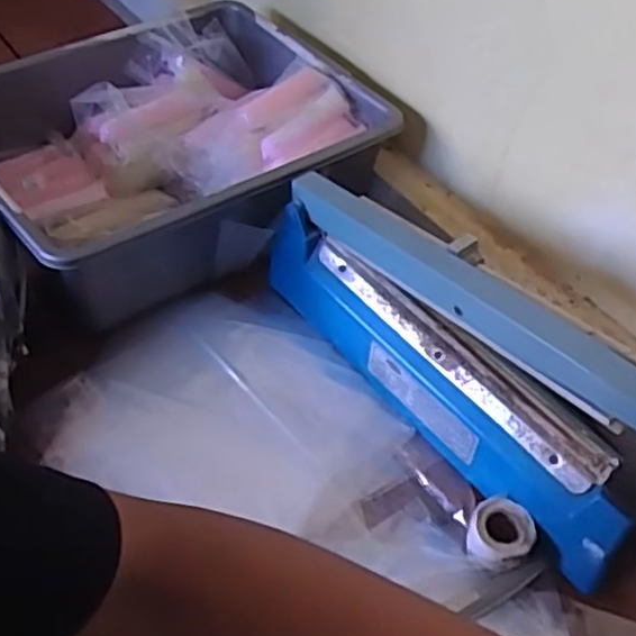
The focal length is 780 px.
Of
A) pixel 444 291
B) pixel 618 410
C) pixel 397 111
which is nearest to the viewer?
pixel 618 410

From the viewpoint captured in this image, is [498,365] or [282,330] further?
[282,330]

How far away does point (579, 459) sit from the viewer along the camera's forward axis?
21.85 inches

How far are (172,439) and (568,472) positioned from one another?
0.31 metres

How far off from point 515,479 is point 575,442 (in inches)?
2.28

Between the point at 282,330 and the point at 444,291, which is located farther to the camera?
the point at 282,330

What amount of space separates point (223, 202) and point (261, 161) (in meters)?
0.11

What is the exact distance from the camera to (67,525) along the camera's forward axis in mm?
350

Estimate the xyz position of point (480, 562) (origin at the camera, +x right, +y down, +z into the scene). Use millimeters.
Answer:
(121, 182, 583)

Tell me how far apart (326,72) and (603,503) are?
0.51 meters

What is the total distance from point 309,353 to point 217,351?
0.08m

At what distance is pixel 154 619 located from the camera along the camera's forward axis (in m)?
0.35

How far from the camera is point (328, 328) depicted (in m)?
0.71

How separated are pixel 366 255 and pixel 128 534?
354mm

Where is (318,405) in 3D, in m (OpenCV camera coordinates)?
(0.000, 0.075, 0.669)

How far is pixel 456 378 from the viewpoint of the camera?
614 millimetres

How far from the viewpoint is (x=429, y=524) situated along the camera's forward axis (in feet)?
2.01

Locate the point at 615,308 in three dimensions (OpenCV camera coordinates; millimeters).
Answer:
(261, -9, 688)

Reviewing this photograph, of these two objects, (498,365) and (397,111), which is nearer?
(498,365)

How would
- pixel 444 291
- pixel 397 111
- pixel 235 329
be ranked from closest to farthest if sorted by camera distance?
pixel 444 291
pixel 235 329
pixel 397 111

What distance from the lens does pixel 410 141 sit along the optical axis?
818 millimetres

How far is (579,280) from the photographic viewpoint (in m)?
0.71

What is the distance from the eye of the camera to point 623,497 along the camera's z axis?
532 millimetres
